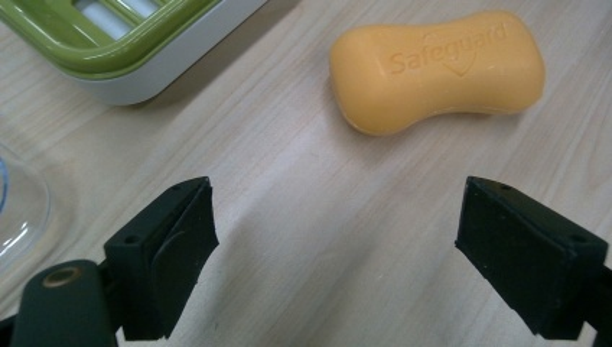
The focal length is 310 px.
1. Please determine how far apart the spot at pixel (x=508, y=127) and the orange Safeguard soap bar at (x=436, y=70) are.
0.061 m
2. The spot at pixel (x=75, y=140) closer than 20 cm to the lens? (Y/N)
Y
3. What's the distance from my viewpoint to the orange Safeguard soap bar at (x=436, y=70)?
0.130 m
